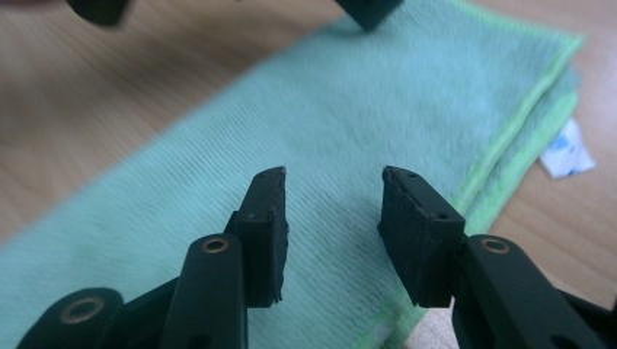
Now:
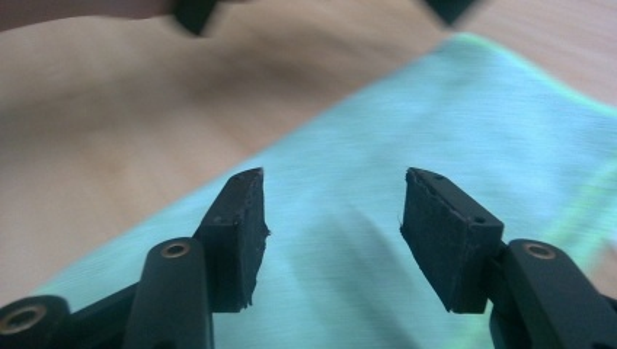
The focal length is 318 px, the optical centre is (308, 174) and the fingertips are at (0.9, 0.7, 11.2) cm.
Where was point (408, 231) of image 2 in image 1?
[383, 228]
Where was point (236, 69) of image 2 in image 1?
[171, 53]
